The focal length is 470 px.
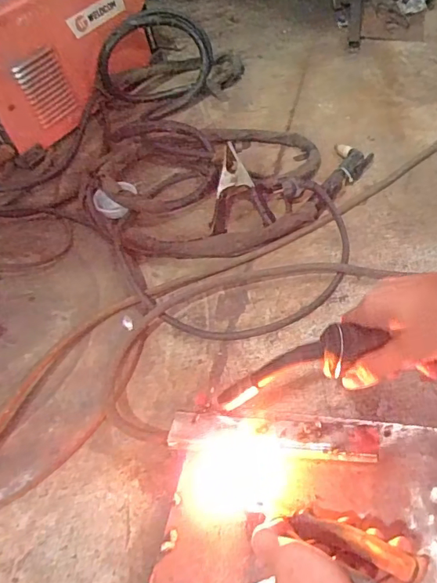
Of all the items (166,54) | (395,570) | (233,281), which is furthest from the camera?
(166,54)

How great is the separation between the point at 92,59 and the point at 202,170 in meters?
0.35

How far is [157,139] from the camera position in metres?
0.83

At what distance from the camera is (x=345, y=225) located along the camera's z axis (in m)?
0.69

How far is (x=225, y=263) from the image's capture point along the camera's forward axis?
680mm

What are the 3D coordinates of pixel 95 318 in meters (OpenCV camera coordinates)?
(-0.146, 0.029, 0.627)

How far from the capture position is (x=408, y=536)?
1.346 feet

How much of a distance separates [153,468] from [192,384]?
4.01 inches

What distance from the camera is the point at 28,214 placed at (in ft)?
2.66

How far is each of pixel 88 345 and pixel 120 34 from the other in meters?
0.64

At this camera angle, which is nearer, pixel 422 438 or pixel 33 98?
pixel 422 438

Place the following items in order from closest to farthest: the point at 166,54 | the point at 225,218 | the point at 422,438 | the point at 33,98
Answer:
the point at 422,438, the point at 225,218, the point at 33,98, the point at 166,54

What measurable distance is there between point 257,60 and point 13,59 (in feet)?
1.66

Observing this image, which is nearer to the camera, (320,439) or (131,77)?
(320,439)

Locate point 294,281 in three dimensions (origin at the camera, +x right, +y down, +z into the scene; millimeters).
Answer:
(109, -16, 648)

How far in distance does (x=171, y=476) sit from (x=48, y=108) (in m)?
0.69

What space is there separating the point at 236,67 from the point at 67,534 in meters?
0.92

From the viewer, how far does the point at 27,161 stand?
2.951 ft

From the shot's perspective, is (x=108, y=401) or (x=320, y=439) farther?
(x=108, y=401)

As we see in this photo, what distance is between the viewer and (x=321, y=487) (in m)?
0.45

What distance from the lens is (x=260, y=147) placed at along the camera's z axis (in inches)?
33.05

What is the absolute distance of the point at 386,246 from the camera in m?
0.65

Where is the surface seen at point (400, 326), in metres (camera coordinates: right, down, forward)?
(0.138, 0.025, 0.339)
